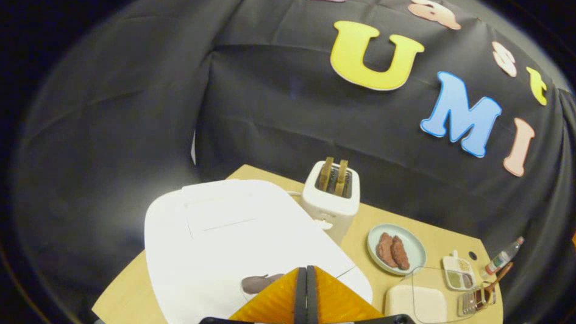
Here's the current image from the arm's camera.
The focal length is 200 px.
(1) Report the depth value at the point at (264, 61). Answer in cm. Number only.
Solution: 68.8
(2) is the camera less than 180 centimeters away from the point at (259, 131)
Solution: yes
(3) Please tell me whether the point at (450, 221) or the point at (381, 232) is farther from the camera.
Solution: point at (450, 221)
